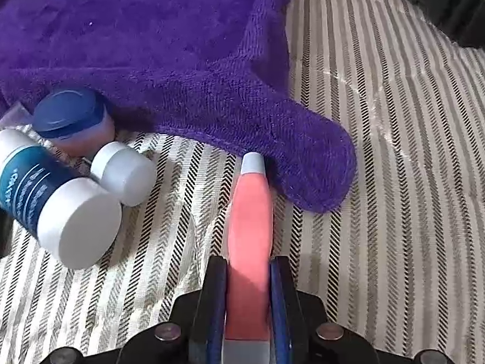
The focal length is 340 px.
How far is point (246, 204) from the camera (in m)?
0.13
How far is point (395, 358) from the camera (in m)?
0.07
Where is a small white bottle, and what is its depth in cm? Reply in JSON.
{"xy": [123, 172], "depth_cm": 13.2}
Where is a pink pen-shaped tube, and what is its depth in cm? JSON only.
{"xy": [249, 242], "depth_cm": 12.0}
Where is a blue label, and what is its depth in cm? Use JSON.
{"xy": [43, 193], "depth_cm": 11.2}
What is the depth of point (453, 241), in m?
0.13
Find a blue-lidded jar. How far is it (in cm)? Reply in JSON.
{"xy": [74, 121], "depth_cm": 13.4}
